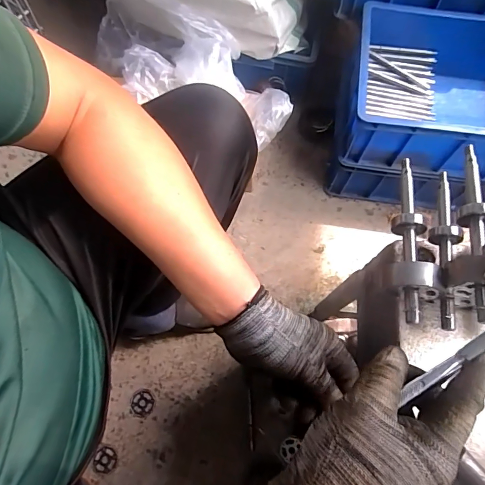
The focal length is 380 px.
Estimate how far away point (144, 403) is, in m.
0.750
